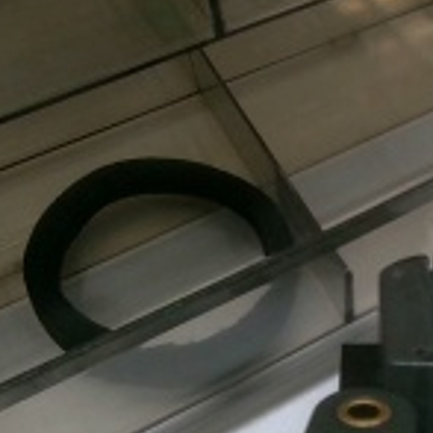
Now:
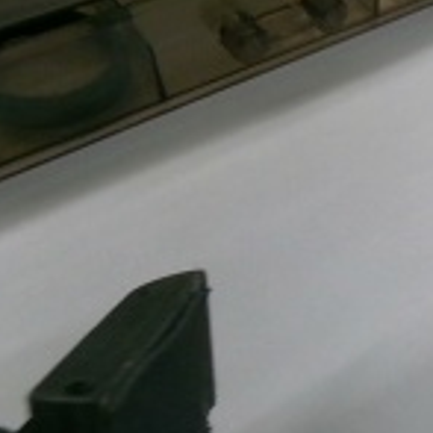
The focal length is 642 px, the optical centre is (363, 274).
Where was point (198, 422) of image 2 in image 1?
on the gripper
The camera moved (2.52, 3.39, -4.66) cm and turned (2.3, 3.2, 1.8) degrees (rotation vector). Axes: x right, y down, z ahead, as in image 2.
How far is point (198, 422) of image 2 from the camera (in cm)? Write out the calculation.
Match in image 1: it moves with the camera, so can't triangulate
Estimated depth ≈ 9.0 cm
